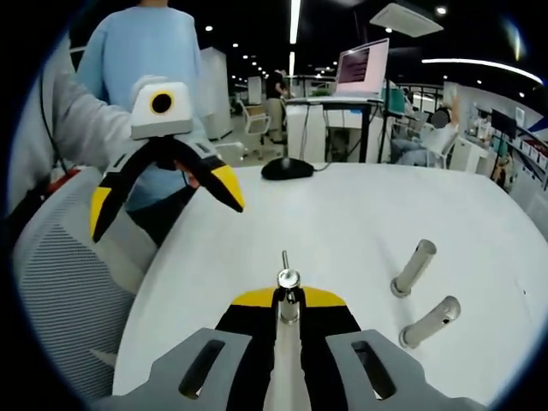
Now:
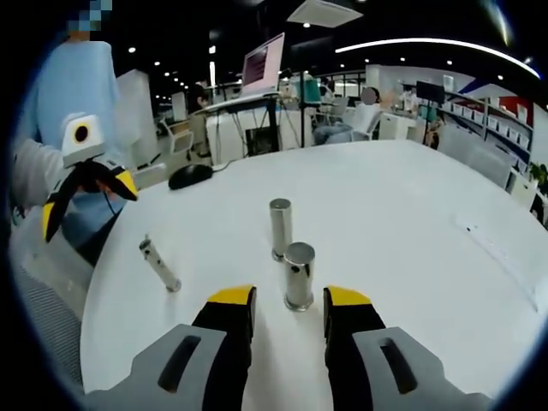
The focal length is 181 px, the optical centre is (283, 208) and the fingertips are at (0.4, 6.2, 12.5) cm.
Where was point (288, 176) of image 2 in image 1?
[387, 194]
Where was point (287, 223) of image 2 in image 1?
[424, 266]
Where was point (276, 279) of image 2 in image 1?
[390, 313]
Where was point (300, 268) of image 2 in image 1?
[449, 321]
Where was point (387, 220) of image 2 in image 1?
[475, 269]
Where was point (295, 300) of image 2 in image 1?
[415, 340]
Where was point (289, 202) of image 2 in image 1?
[433, 245]
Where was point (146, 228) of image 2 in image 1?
[234, 219]
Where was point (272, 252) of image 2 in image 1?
[391, 284]
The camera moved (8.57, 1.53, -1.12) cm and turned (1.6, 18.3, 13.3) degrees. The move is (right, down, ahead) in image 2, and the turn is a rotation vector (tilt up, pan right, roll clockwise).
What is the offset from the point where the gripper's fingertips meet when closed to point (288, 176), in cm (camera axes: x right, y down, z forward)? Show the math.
Match in image 1: (387, 194)
Lens distortion: too large to triangulate
Depth ≈ 36.2 cm
Right of the camera = (x − centre x) × depth ÷ focal length = (288 − 283) × 36.2 ÷ 181 = 1.0 cm
Down from the camera = (y − centre y) × depth ÷ focal length = (176 − 208) × 36.2 ÷ 181 = -6.4 cm
Offset = (right, down, depth) − fingertips = (1.0, -6.4, 36.2) − (0.4, 6.2, 12.5) = (0.6, -12.6, 23.7) cm
Would closing now pinch that exact spot? no
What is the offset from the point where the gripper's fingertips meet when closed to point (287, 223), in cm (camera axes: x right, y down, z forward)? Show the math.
Match in image 1: (424, 266)
Lens distortion: too large to triangulate
Depth ≈ 16.2 cm
Right of the camera = (x − centre x) × depth ÷ focal length = (287 − 283) × 16.2 ÷ 181 = 0.4 cm
Down from the camera = (y − centre y) × depth ÷ focal length = (223 − 208) × 16.2 ÷ 181 = 1.3 cm
Offset = (right, down, depth) − fingertips = (0.4, 1.3, 16.2) − (0.4, 6.2, 12.5) = (0.0, -4.9, 3.7) cm
Would closing now pinch that exact spot? no
